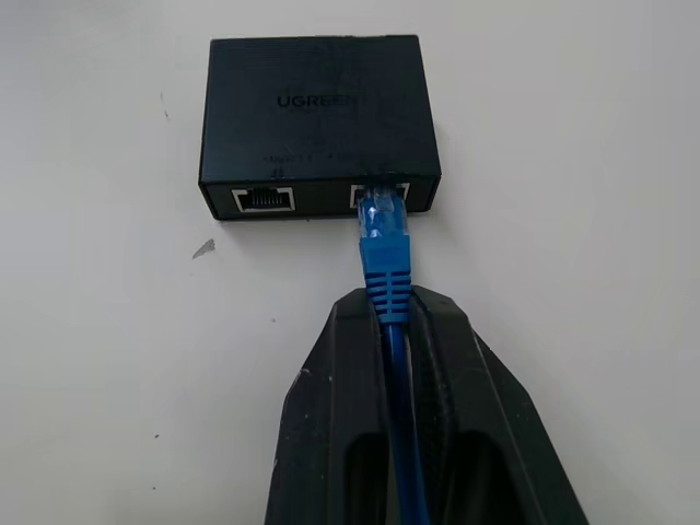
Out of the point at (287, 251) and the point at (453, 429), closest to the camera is the point at (453, 429).
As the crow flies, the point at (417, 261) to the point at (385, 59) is 5.4 cm.
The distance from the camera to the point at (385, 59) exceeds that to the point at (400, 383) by 2.9 cm.
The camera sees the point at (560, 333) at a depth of 11.1 cm.
